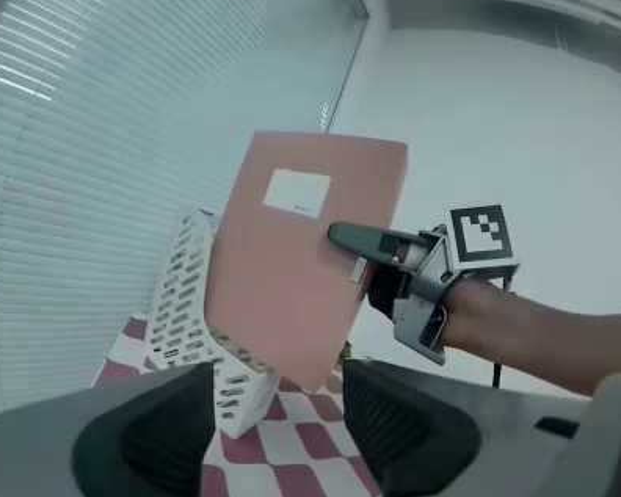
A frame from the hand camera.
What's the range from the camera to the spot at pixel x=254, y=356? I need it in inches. 12.6 inches
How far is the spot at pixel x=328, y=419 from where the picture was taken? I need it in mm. 424 millimetres
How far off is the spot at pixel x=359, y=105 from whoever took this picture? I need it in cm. 108.5 centimetres
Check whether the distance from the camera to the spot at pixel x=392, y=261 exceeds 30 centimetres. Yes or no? no
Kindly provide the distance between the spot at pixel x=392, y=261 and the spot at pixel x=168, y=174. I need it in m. 0.535 metres
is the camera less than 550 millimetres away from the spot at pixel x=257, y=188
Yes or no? yes
